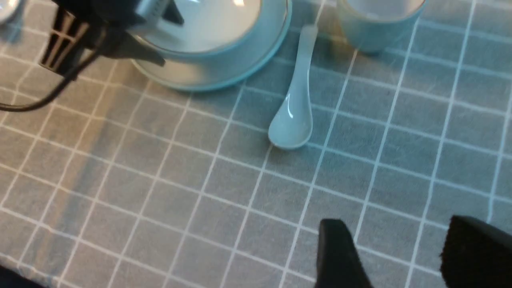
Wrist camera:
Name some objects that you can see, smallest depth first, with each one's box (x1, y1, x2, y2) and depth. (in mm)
- light blue cup: [336, 0, 427, 54], 301 mm
- light blue bowl: [336, 0, 427, 54], 316 mm
- light blue spoon: [268, 25, 318, 150], 336 mm

